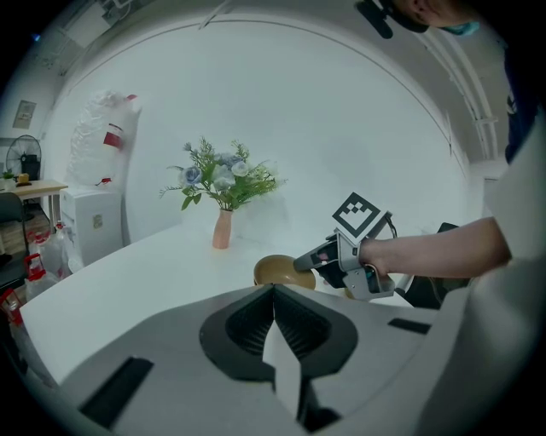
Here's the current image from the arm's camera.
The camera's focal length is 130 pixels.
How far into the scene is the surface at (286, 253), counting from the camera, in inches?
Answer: 20.1 inches, roughly.
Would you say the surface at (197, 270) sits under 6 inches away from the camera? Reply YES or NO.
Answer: NO
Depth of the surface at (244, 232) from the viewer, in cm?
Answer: Estimated at 55.6 centimeters.
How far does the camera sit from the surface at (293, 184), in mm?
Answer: The camera is 534 millimeters from the surface at (293, 184).
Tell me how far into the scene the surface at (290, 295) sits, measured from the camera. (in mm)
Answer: Around 85 millimeters.
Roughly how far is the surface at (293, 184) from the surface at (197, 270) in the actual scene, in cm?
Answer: That's roughly 46.3 centimeters.
